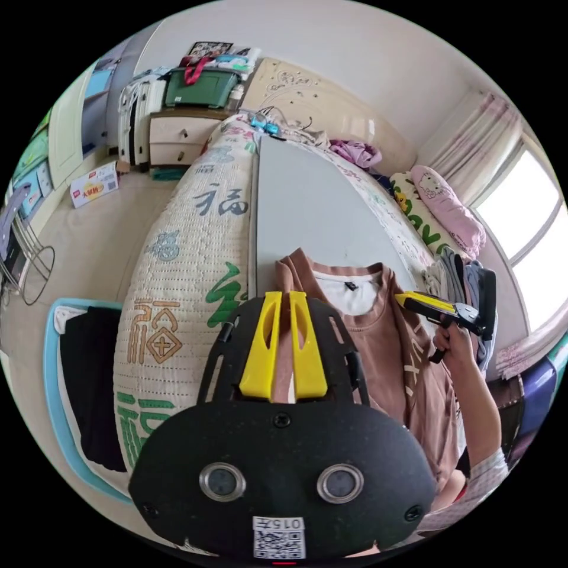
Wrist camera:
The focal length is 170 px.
I'd like to know which is nearer the camera: the spot at (375, 345) or the spot at (222, 215). Reply in plain English.
Answer:
Between the spot at (375, 345) and the spot at (222, 215), the lens is nearest to the spot at (375, 345).
What depth does the camera see the spot at (403, 309) at? Measure in m. No need to be exact. Reply in plain English.
Answer:
From the viewpoint of this photo, the spot at (403, 309) is 0.29 meters away.
Estimate how far from the lens the spot at (416, 283) is. Measure in m. No need to be exact. Reply in plain English.
Answer:
The spot at (416, 283) is at a depth of 0.47 meters.
Figure out whether the spot at (407, 251) or the spot at (206, 219) is nearer the camera. Reply in plain English.
Answer:
Between the spot at (206, 219) and the spot at (407, 251), the one closer to the camera is the spot at (206, 219).
Check whether the distance from the camera to the spot at (382, 345) exceeds 0.1 meters. Reply YES or NO.
Answer:
YES
Please estimate how far the spot at (403, 309) lies from the spot at (222, 215). Measure in m. No need to be exact. Reply in plain English.
Answer:
The vector from the spot at (403, 309) to the spot at (222, 215) has a length of 0.40 meters.
